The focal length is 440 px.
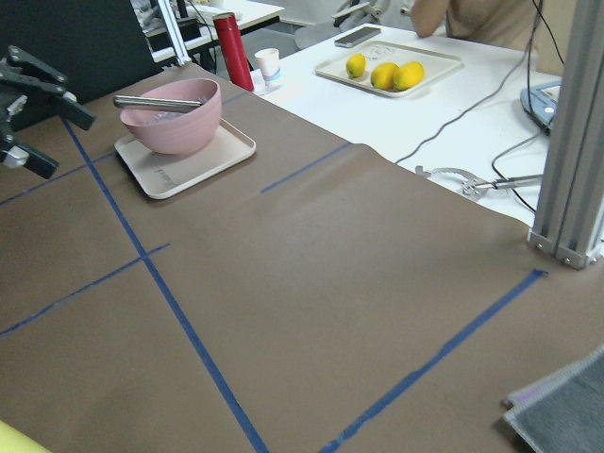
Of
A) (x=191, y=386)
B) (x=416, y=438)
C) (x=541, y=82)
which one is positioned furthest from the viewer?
(x=541, y=82)

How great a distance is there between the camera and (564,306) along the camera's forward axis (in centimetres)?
44.7

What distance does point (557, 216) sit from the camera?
46.5 cm

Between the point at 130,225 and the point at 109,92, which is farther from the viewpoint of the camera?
the point at 109,92

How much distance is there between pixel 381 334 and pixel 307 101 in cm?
85.6

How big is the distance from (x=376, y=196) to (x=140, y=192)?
0.43m

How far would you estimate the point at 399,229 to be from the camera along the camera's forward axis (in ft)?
1.92

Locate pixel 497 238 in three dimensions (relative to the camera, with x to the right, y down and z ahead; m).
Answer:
(0.239, 0.016, 0.536)

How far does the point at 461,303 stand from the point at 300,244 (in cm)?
22.4

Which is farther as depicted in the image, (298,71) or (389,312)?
(298,71)

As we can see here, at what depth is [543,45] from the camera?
3.500ft

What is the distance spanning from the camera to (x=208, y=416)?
434mm

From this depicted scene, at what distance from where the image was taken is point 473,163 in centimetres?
82.1

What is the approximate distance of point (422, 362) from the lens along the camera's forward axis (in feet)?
1.42

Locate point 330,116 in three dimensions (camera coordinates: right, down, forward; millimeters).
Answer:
(69, -272, 1095)

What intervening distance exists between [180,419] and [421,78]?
0.97 meters

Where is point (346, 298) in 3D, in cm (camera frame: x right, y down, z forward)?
(5.1, 8.7, 51.3)

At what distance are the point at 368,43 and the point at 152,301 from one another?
1.19 metres

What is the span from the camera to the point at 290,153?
0.80 m

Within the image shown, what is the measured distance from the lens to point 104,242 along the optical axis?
0.70 metres

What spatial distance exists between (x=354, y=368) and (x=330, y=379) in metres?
0.03

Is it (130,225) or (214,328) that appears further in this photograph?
(130,225)

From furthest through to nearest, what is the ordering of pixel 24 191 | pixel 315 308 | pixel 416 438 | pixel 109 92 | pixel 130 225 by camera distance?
pixel 109 92, pixel 24 191, pixel 130 225, pixel 315 308, pixel 416 438
